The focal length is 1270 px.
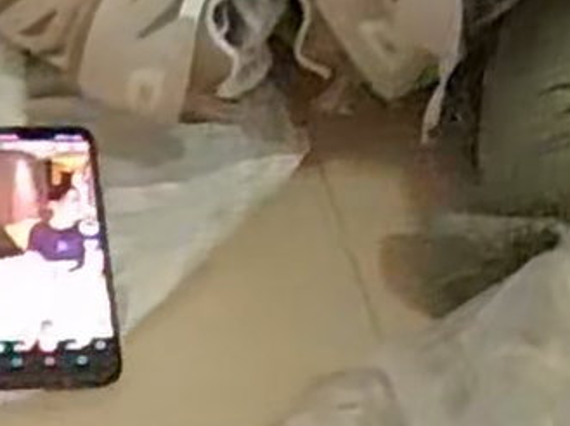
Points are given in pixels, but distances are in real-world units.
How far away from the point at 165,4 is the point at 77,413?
21.8cm

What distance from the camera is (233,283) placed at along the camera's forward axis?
0.698 m

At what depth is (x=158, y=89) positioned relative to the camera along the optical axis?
0.674 m

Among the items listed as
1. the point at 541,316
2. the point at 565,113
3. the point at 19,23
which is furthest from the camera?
the point at 19,23

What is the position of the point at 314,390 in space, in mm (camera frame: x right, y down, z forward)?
(14, 89, 645)

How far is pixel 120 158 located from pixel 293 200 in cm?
10.6

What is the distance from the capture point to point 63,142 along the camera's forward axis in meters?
0.734

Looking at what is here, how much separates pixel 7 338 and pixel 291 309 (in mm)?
152

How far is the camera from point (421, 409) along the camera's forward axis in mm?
589

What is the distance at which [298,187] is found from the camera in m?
0.726

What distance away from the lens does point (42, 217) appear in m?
0.694

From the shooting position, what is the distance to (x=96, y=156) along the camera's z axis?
2.432 feet

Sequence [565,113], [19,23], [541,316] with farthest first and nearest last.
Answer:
1. [19,23]
2. [565,113]
3. [541,316]

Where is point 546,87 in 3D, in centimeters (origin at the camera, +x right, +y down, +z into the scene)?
(13.5, -6.5, 66.5)

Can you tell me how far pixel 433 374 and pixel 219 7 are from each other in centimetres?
24.2

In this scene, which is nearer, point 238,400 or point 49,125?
point 238,400

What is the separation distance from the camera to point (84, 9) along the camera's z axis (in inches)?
27.35

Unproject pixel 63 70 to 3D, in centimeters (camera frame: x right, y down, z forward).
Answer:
(-12.8, -8.3, 72.4)

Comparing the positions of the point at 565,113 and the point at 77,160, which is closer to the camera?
the point at 565,113

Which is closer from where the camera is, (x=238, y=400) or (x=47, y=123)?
(x=238, y=400)

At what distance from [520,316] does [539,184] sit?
96 millimetres

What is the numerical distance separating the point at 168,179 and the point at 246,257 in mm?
68

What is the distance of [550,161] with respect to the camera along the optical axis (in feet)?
2.126
